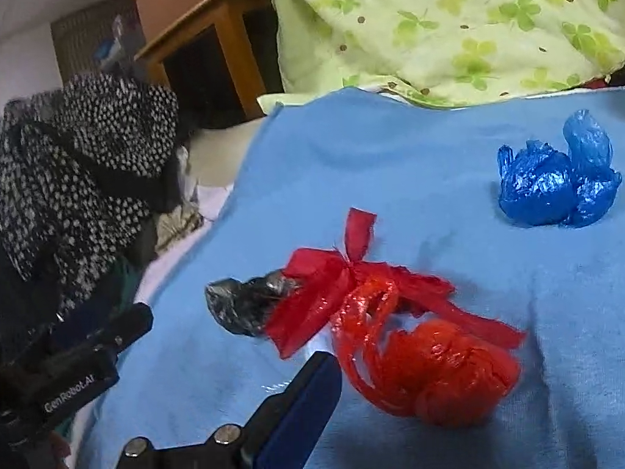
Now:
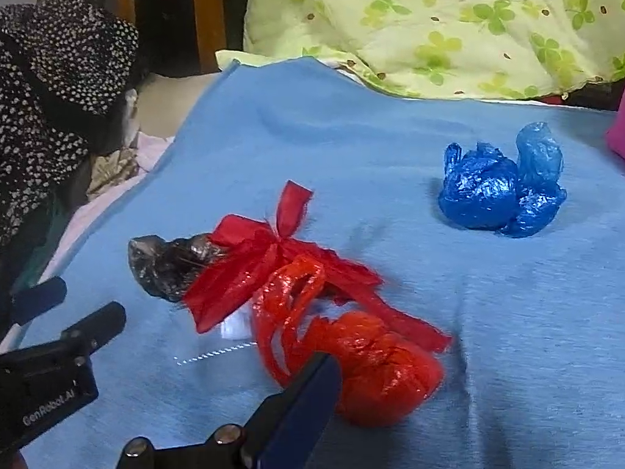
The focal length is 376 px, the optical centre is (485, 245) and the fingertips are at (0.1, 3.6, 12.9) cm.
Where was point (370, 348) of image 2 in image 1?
[448, 352]
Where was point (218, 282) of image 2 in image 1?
[296, 311]
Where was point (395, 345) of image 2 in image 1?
[472, 347]
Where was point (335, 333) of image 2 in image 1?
[413, 343]
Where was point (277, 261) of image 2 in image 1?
[350, 284]
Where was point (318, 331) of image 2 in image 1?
[398, 344]
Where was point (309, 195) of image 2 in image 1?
[373, 218]
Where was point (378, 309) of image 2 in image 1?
[452, 315]
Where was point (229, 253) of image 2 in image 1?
[304, 284]
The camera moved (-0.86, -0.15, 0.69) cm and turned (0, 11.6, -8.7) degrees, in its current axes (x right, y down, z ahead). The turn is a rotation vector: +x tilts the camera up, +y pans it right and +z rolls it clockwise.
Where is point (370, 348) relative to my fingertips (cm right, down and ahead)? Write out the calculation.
In image 1: (448, 352)
Lens distortion: too large to triangulate
Depth by eye ≈ 17.6 cm
Right of the camera ≈ -5.7 cm
Down from the camera ≈ 5.1 cm
From the fingertips = (right, down, depth) - fingertips = (-5.7, 5.1, 17.6) - (0.1, 3.6, 12.9) = (-5.8, 1.5, 4.7) cm
Is that point where the fingertips would close? no
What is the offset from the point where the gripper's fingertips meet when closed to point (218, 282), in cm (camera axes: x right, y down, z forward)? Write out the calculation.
In image 1: (296, 311)
Lens distortion: too large to triangulate
Depth by eye ≈ 15.4 cm
Right of the camera ≈ -13.5 cm
Down from the camera ≈ 1.8 cm
From the fingertips = (right, down, depth) - fingertips = (-13.5, 1.8, 15.4) - (0.1, 3.6, 12.9) = (-13.6, -1.8, 2.5) cm
Is that point where the fingertips would close? no
